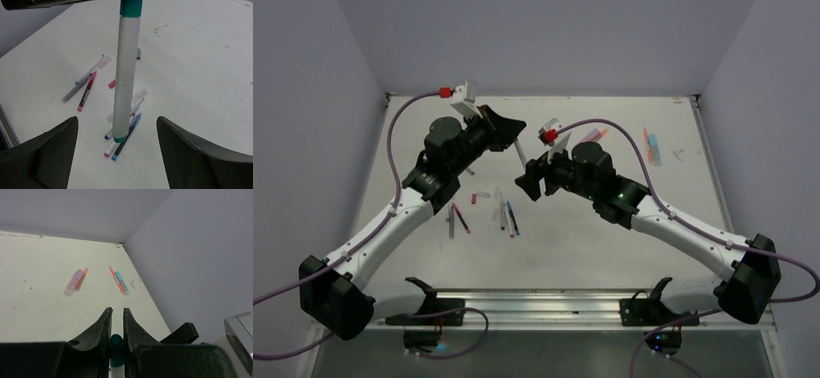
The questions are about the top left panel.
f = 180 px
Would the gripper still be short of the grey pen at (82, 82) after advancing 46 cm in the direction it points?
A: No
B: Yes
A

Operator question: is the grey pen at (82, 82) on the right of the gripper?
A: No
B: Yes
A

